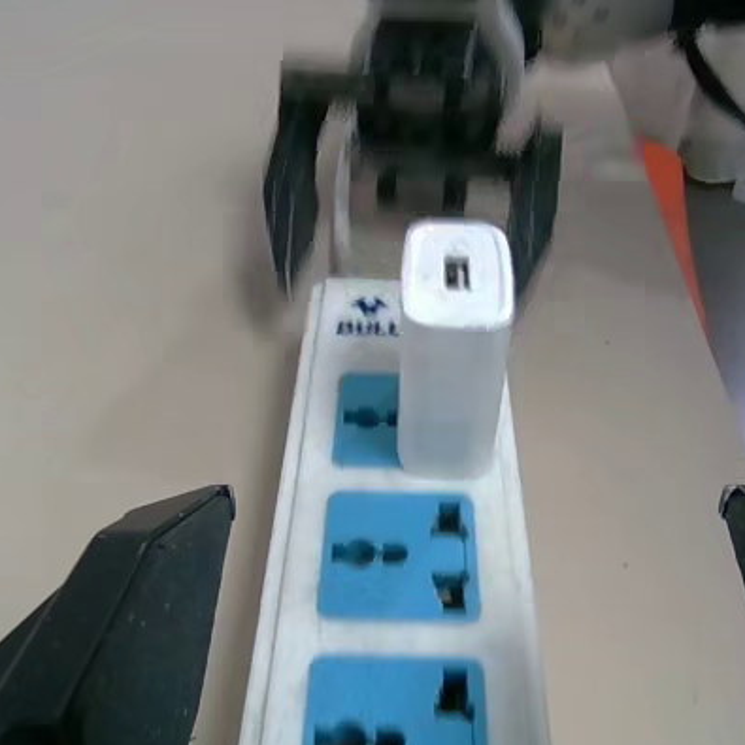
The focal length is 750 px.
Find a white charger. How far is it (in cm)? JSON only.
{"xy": [455, 329], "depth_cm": 14.6}
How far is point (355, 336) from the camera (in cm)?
20.3
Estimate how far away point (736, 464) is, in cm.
22.1
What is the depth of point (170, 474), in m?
0.214
